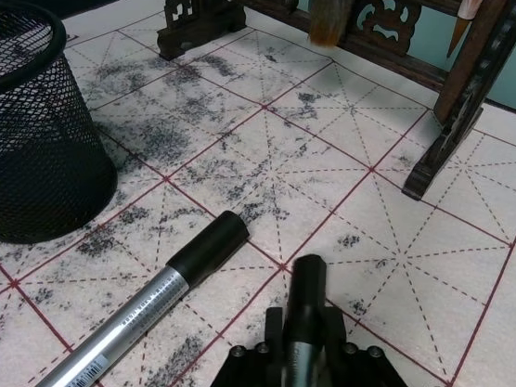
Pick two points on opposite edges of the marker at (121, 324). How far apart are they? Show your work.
Actual size ≈ 1.6 cm
Endpoints: (113, 315), (136, 340)
Size in the image = √((136 − 113)² + (340 − 315)²) = 34 px
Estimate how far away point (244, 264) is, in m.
0.209
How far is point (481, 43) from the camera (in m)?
0.205
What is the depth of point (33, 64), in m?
0.153
